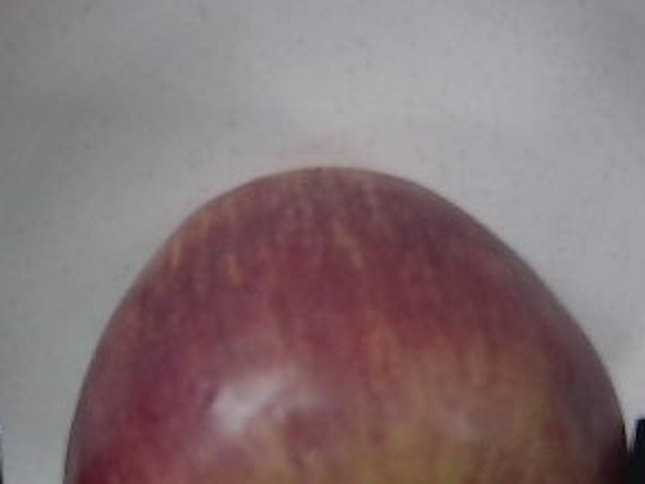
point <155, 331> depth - 12.8 centimeters
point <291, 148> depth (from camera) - 16.9 centimeters
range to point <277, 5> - 15.9 centimeters
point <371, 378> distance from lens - 11.5 centimeters
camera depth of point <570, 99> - 16.5 centimeters
